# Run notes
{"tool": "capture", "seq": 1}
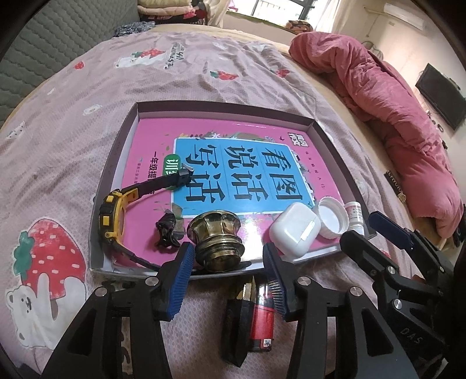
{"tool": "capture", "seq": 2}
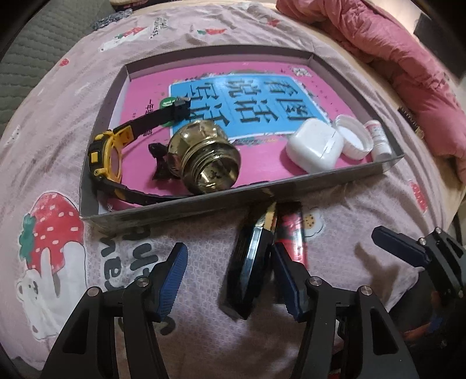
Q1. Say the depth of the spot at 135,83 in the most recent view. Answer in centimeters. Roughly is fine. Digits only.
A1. 18

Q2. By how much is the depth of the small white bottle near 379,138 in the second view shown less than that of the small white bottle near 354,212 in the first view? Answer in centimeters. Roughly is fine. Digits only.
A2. 5

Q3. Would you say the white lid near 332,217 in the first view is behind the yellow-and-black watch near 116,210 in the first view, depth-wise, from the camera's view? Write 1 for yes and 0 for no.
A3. 1

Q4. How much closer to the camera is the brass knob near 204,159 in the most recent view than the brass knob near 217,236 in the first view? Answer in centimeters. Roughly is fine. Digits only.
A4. 3

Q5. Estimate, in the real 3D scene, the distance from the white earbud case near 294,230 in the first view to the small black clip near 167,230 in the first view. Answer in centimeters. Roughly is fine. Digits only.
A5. 11

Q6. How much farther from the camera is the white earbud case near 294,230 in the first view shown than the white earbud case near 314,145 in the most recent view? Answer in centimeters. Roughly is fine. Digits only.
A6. 4

